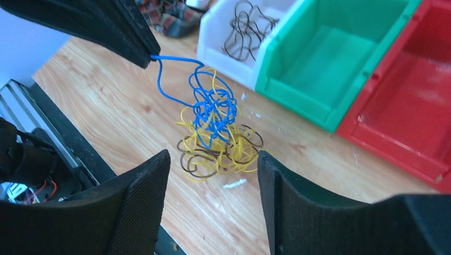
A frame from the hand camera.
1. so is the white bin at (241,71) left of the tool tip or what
no
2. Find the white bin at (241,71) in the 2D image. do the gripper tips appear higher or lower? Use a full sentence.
The gripper tips are lower in the 2D image.
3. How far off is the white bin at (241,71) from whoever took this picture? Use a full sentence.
The camera is separated from the white bin at (241,71) by 33.5 centimetres.
